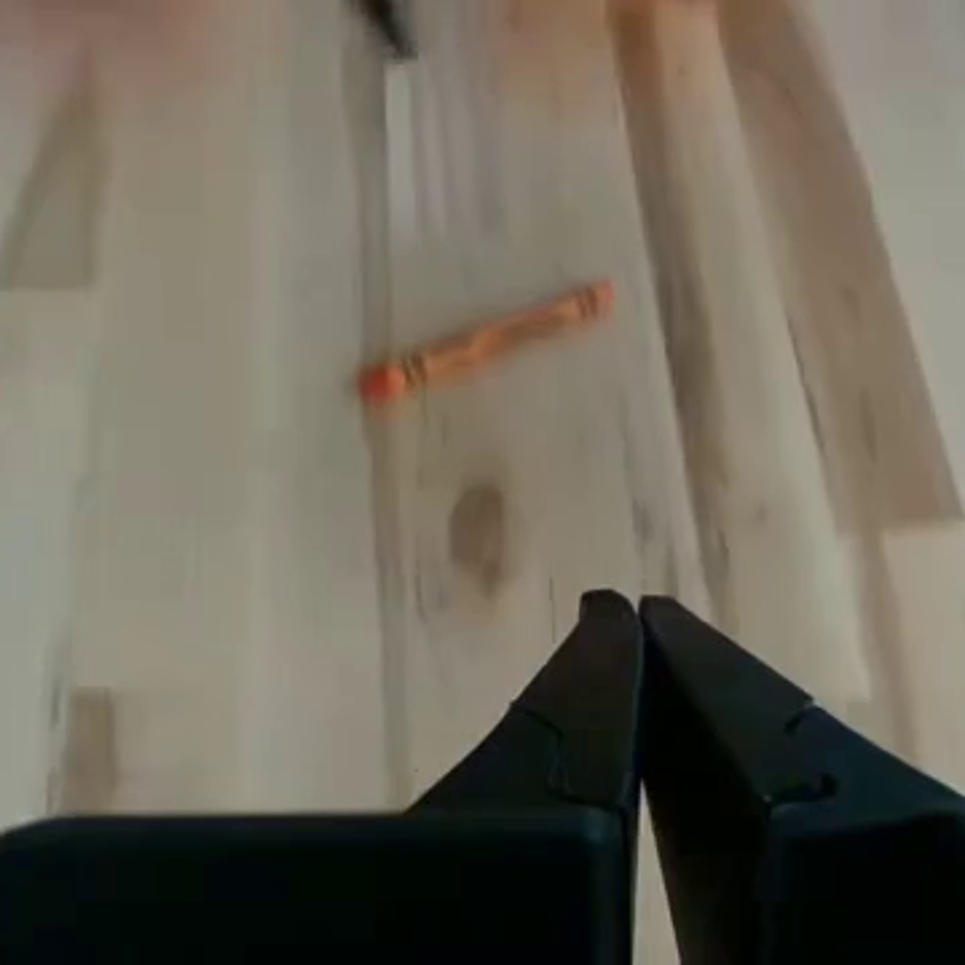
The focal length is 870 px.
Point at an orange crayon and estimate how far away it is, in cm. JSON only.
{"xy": [467, 349], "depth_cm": 28.0}
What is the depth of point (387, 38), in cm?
32.9
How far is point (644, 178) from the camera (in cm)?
31.4
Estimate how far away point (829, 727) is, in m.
0.07
